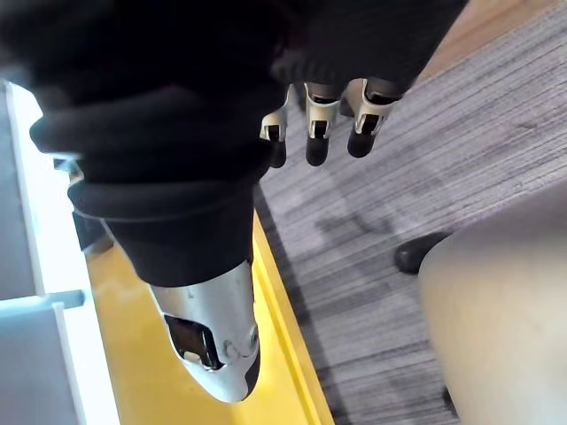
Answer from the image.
Where along the depth axis is the surface at [28, 241], counting from the camera? Answer: 85.4cm.
Where along the depth axis is the surface at [321, 283], counting from the camera? Answer: 63.7cm.
Where along the depth axis is the surface at [436, 156], counting from the camera? Answer: 55.5cm.
Where along the depth axis is the surface at [365, 185], counting from the camera? Answer: 61.1cm.
Where along the depth axis is the surface at [500, 324], counting from the camera? Answer: 8.6cm.
Where along the depth axis is the surface at [540, 54], counting from the camera? Answer: 48.9cm.
